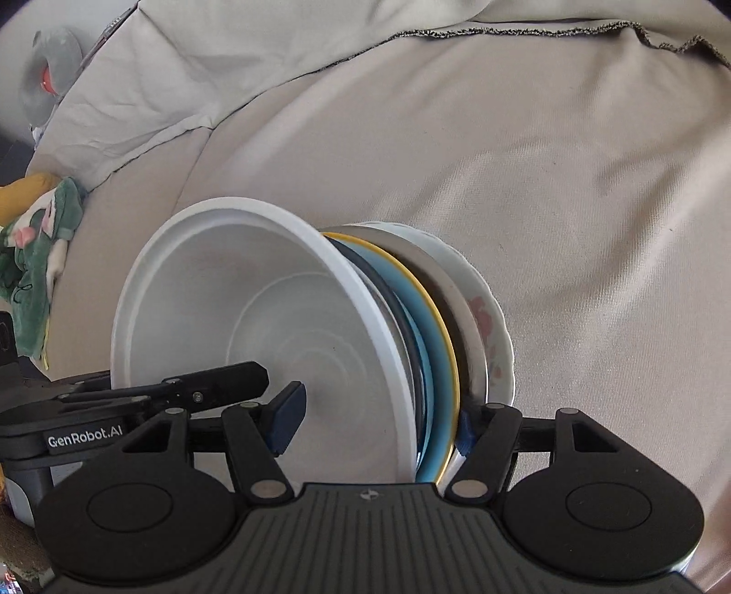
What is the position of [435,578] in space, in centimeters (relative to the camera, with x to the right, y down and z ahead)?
(0.9, 3.8, 3.6)

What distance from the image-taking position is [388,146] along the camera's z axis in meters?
0.276

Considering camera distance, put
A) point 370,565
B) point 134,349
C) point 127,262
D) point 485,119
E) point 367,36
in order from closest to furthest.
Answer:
point 370,565 < point 134,349 < point 485,119 < point 367,36 < point 127,262

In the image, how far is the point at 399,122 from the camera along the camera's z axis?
0.919ft

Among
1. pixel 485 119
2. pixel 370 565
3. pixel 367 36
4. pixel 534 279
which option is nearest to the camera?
pixel 370 565

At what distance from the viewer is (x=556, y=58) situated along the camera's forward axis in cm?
23.6

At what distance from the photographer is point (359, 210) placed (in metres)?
0.266

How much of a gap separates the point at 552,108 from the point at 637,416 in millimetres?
241

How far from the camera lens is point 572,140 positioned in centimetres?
20.5

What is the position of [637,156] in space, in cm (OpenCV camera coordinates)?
(19.9, -11.4, 17.7)

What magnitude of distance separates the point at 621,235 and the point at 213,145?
54.5 centimetres

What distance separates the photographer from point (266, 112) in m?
0.394

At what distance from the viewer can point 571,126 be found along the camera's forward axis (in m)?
0.208

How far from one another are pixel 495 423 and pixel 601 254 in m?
0.161

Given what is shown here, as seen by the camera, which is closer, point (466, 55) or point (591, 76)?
point (591, 76)

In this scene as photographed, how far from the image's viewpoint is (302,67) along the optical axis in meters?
0.392

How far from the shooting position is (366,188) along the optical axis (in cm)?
27.0

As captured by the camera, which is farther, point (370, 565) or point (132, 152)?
point (132, 152)

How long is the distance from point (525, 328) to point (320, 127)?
282mm

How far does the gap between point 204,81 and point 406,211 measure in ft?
1.668

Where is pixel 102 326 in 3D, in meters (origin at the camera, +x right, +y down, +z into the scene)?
(-0.446, 0.030, 0.443)

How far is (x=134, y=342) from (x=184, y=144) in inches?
21.65

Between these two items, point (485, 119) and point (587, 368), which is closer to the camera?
point (587, 368)
